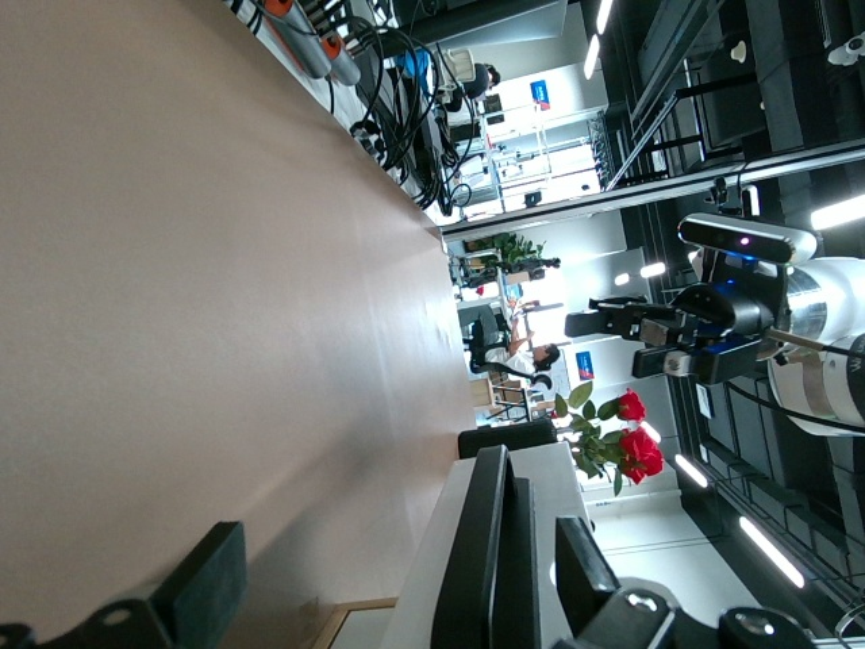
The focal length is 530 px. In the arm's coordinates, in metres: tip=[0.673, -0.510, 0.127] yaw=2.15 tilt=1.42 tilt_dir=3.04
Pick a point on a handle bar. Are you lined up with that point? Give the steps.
Handle bar: at (484, 553)
Spot straight below the gripper: (46, 572)
Error right in the image ≈ 0.031 m
Error up in the image ≈ 0.002 m
Image right, in the arm's axes = (cos(yaw), sin(yaw)) = (cos(2.15), sin(2.15)) = (-0.547, 0.837)
Image up, in the arm's axes = (-sin(yaw), cos(yaw)) = (-0.837, -0.547)
Move = error right * image right + error up * image up = 0.031 * (-0.547, 0.837) + 0.002 * (-0.837, -0.547) = (-0.019, 0.025) m
Goal = tip + move = (0.673, -0.510) + (-0.019, 0.025) = (0.654, -0.485) m
Length of the move = sqrt((-0.019)^2 + 0.025^2) = 0.031 m
Lined up (within 0.02 m)? 0.031 >= 0.02, so no
